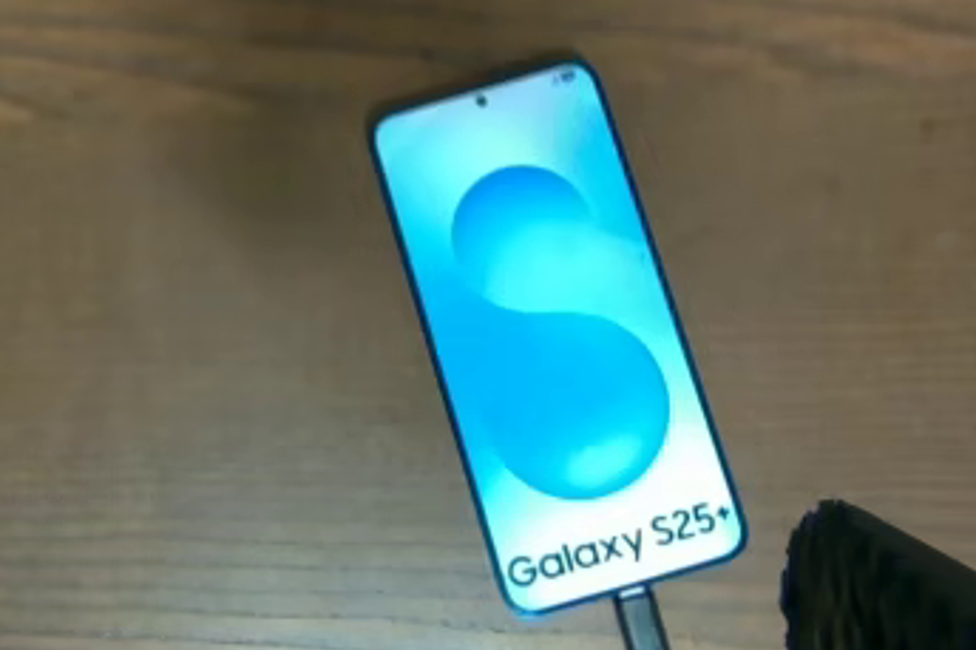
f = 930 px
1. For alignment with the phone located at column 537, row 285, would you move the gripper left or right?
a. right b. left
a.
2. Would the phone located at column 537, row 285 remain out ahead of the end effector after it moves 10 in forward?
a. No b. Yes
a.
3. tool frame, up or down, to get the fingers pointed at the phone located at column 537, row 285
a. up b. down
b.
